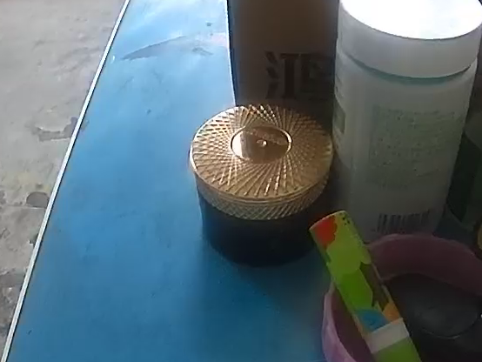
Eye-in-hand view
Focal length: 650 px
For someone facing the lens head-on, which arm, right or left, could reach the tall white canister without crossing their body? Format: JSON
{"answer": "left"}
After a horizontal flip (left swapped with right), which half of the image would the tall white canister be in, left or right? Format: JSON
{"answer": "left"}
